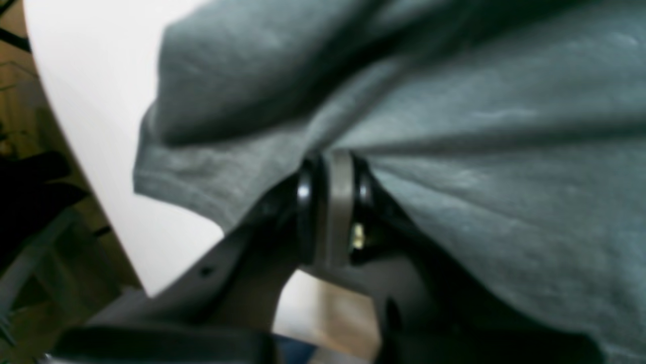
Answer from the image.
Estimate how far from the lens the point at (79, 223) is. (in millimeters) Roughly is fine.
1005
From where this photo was taken, how far away is the point at (384, 291) (millimeters)? Roughly is fine.
82
I'd like to know which is nearer the camera: the point at (52, 256) or the point at (291, 188).
point at (291, 188)
Which is closer: the point at (58, 261), the point at (214, 345)?
point at (214, 345)
Estimate depth: the point at (96, 251). (in millimeters) Roughly is fine.
1026
